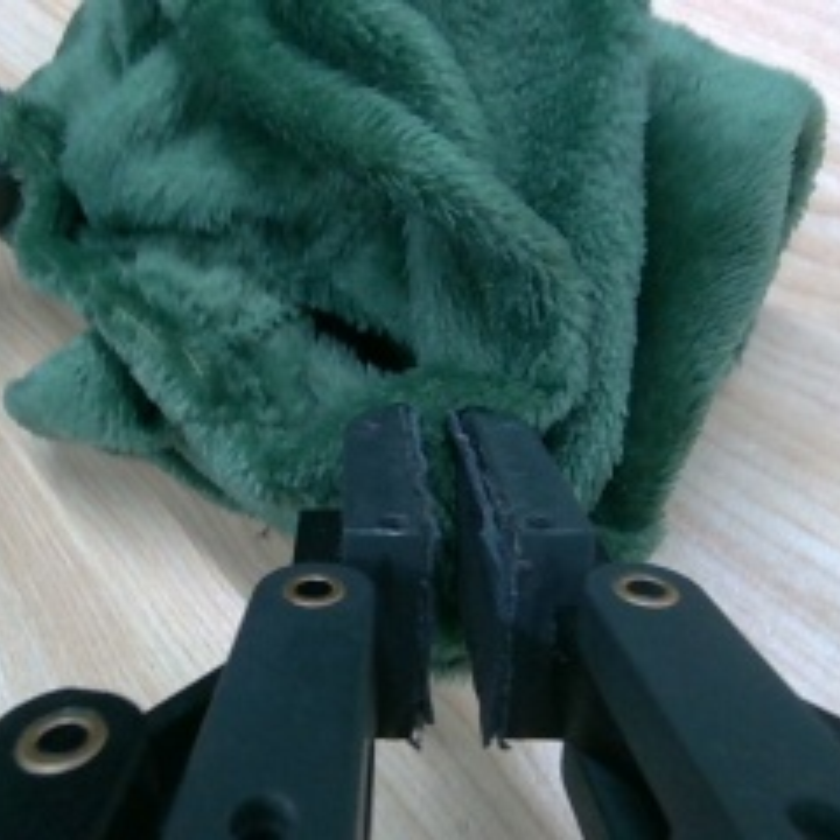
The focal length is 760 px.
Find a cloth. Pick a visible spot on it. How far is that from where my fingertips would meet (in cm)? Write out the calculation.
Where the fingertips would meet: at (426, 463), depth ~ 11.2 cm
Cloth: at (414, 194), depth ~ 9.6 cm
Ahead = object depth - fingertip depth = 9.6 - 11.2 = -1.6 cm
Right of the fingertips ~ -0.3 cm
Down from the fingertips ~ -3.5 cm
Straight-line distance = sqrt(ahead**2 + right**2 + down**2) = sqrt((-1.6)**2 + (-0.3)**2 + (-3.5)**2) = 3.9 cm
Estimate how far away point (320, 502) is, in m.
0.101
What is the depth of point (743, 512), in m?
0.136
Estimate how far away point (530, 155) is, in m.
0.098
